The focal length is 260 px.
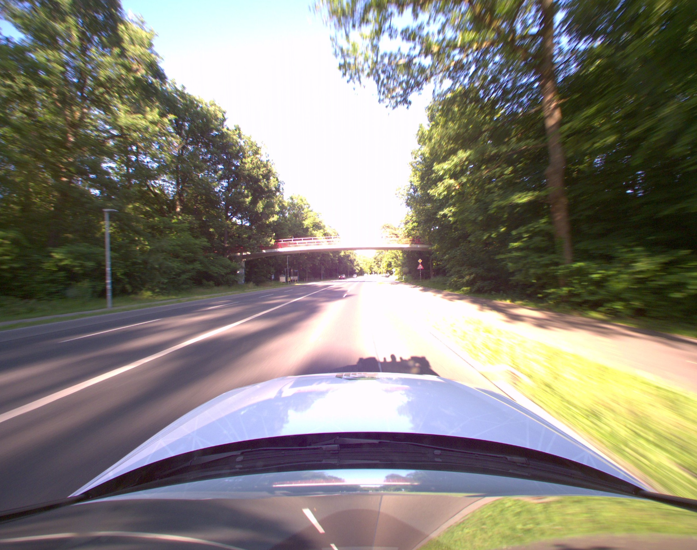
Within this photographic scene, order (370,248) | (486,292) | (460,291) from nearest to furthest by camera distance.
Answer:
(486,292) < (460,291) < (370,248)

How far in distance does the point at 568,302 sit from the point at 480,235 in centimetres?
455

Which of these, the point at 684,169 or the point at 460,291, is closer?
the point at 684,169

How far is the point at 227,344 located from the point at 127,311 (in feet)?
30.1

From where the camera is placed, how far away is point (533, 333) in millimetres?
6316

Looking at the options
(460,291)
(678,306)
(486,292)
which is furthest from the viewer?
(460,291)

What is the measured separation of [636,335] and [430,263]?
39.8 metres

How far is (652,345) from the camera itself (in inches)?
199

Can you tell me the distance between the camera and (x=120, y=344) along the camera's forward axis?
5954 millimetres

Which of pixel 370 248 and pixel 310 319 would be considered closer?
pixel 310 319

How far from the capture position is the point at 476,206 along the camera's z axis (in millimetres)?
12144

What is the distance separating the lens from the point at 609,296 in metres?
7.68

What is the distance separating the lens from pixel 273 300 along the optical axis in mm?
15663

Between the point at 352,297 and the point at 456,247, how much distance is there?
9218 millimetres

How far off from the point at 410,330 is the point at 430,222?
16599 millimetres

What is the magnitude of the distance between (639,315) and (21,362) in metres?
14.5

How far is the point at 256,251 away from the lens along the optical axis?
3464 centimetres

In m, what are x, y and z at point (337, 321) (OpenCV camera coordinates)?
(-0.52, 1.59, 8.75)

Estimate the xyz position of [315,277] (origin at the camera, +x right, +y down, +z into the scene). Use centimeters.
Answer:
(-1094, 126, 7539)

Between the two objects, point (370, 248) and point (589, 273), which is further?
point (370, 248)

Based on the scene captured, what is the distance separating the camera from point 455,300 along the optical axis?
14.1 metres

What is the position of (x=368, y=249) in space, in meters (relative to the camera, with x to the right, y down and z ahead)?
(2.43, -3.73, 41.76)

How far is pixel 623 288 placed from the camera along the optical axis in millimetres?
7394
